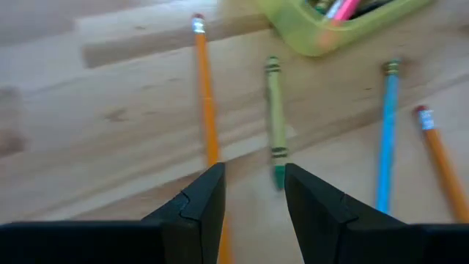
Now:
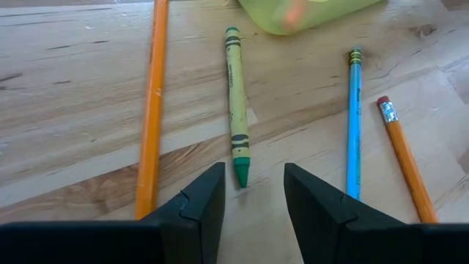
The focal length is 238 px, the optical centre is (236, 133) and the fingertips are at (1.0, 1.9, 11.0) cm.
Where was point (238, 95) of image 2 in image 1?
[277, 113]
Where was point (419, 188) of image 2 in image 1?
[459, 194]
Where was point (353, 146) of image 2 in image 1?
[386, 153]
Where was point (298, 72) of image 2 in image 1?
[334, 87]
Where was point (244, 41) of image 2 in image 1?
[284, 65]
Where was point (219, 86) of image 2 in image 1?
[262, 107]
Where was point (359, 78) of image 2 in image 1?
[394, 88]
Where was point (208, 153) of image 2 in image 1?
[255, 162]
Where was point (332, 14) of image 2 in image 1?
[368, 28]
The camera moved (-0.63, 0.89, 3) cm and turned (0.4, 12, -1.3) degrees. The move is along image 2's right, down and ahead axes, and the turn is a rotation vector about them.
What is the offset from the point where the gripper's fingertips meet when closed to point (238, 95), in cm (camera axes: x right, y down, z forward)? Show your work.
Match in image 1: (277, 113)
Lens distortion: small
Without the rotation = (277, 113) rotated by (-0.4, -12, 1.3) degrees = (227, 115)
Parallax in y = 115 - 95 = 20 px
Pixels from centre = 115 - 133 = -18 px
Depth = (focal length × move down - pixels from centre × move ahead) / parallax = (238 × 0.89 - (-18) × 3) / 20 = (211.82 - (-54)) / 20 = 265.82 / 20 = 13.3 cm
Right of the camera = (x - centre x) × depth / focal length = (238 - 236) × 13.3 / 238 = 0.1 cm
Down from the camera = (y - centre y) × depth / focal length = (95 - 133) × 13.3 / 238 = -2.1 cm
From the fingertips = (right, down, depth) - fingertips = (0.1, -2.1, 13.3) - (1.0, 1.9, 11.0) = (-0.9, -4.0, 2.3) cm
Between the fingers? no
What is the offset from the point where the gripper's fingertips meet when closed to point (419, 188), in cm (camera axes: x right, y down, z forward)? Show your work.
Match in image 1: (459, 194)
Lens distortion: small
Without the rotation = (459, 194) rotated by (-0.4, -12, 1.3) degrees = (379, 190)
Parallax in x = 379 - 419 = -40 px
Pixels from centre = 379 - 236 = 143 px
Depth = (focal length × move right - pixels from centre × move ahead) / parallax = (238 × (-0.63) - 143 × 3) / (-40) = (-149.94 - 429) / (-40) = -578.94 / (-40) = 14.5 cm
Right of the camera ≈ 11.3 cm
Down from the camera ≈ 3.4 cm
From the fingertips = (right, down, depth) - fingertips = (11.3, 3.4, 14.5) - (1.0, 1.9, 11.0) = (10.3, 1.5, 3.5) cm
Between the fingers? no
